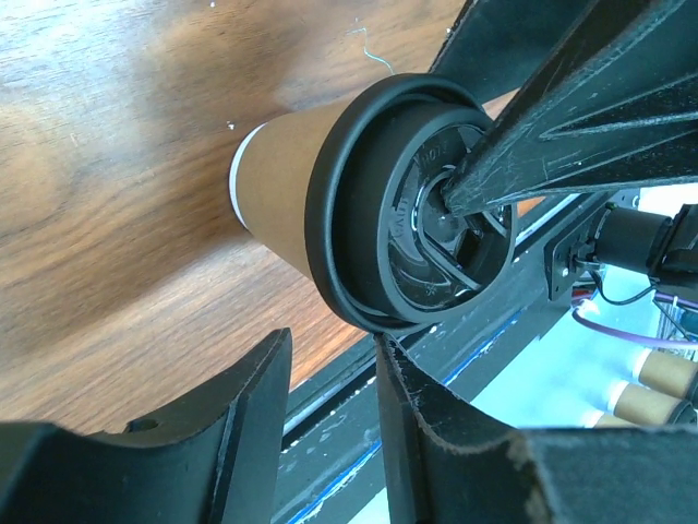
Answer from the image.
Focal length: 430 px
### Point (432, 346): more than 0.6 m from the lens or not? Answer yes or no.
no

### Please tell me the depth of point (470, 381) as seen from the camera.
0.390 m

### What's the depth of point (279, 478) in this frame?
0.272 m

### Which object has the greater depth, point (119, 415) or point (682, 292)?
point (682, 292)

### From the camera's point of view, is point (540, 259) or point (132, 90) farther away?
point (540, 259)

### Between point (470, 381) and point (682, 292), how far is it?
0.209 m

